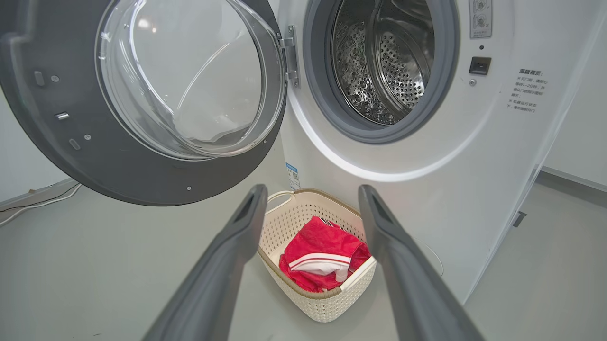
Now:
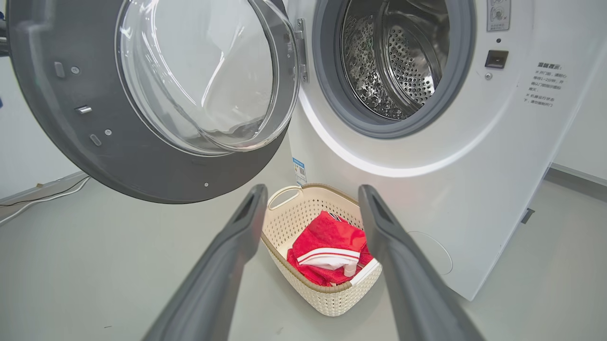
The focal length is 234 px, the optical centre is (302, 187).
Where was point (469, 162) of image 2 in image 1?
[457, 166]
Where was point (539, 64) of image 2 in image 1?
[521, 70]
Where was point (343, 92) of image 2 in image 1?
[334, 98]
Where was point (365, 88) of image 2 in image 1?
[357, 93]
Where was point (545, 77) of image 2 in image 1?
[526, 83]
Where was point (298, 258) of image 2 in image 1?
[290, 264]
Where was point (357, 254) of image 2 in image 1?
[348, 259]
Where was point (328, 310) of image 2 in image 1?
[319, 316]
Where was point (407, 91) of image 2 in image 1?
[399, 96]
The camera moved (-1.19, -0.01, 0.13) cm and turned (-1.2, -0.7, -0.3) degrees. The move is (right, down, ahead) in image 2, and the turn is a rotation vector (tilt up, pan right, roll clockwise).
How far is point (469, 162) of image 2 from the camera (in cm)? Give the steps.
Same point in image 1: (457, 166)
Lens distortion: small
Corrected for the turn = (457, 166) rotated by (1.2, 0.7, 0.3) degrees = (462, 162)
Disparity in x = 462 - 469 = -7 px, too small to triangulate
Estimated depth ≈ 33.8 cm
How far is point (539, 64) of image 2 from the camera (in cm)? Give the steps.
Same point in image 1: (521, 70)
Lens distortion: too large to triangulate
Estimated depth ≈ 24.0 cm
